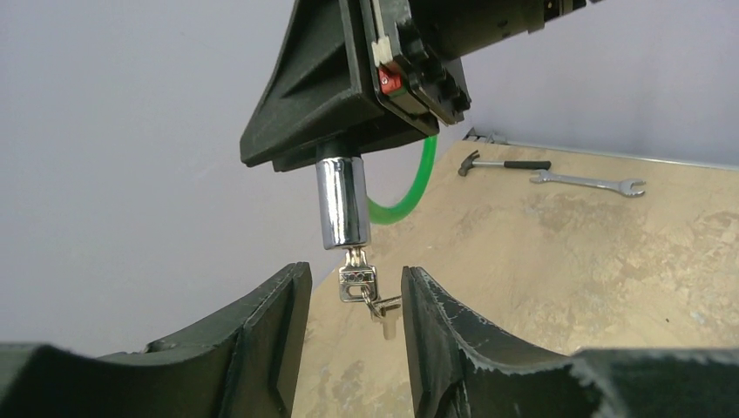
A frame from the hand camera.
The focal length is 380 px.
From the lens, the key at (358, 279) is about 0.16 meters away.
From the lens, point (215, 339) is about 0.07 meters away.
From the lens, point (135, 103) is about 0.46 meters away.
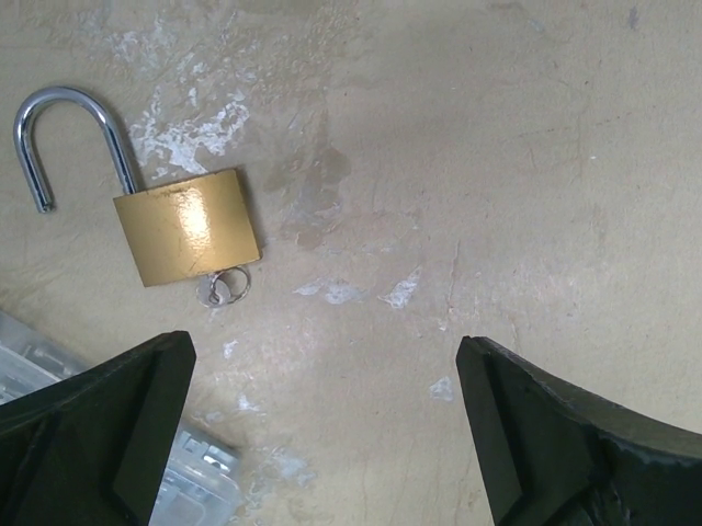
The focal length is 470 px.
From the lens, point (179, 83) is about 0.25 meters away.
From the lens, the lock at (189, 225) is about 0.25 meters away.
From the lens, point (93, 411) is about 0.09 meters away.
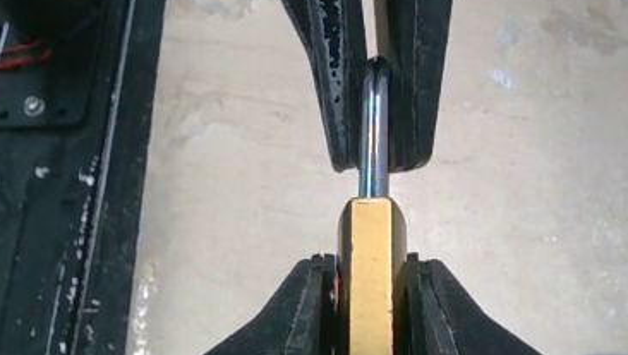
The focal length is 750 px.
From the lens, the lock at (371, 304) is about 0.12 meters away.
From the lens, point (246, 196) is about 0.50 meters away.
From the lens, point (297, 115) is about 0.53 meters away.
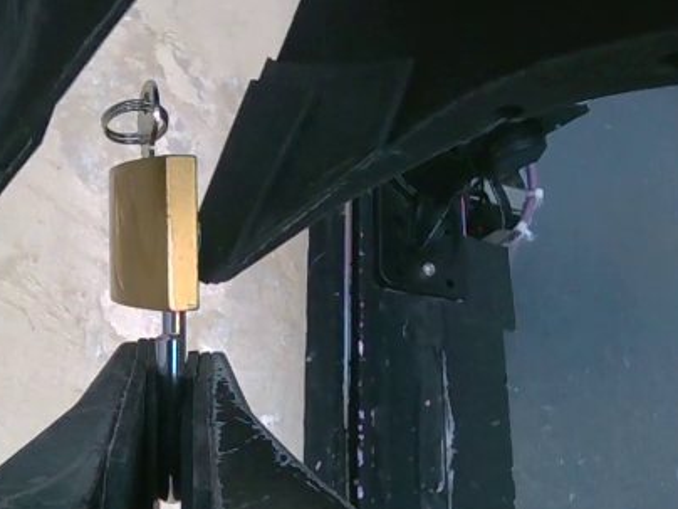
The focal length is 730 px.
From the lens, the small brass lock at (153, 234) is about 0.14 meters away.
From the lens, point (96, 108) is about 0.45 meters away.
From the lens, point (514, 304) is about 0.56 meters away.
